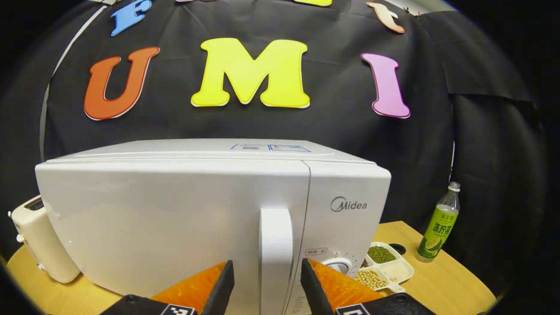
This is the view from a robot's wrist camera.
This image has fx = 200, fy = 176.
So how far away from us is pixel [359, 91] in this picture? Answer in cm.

53.3 centimetres.

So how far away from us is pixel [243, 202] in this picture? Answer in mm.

Somewhere near 116 millimetres.

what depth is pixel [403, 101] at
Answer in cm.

The depth is 55.0 centimetres.

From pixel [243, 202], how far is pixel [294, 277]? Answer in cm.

They're about 9.3 centimetres apart.

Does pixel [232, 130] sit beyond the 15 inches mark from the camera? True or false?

True

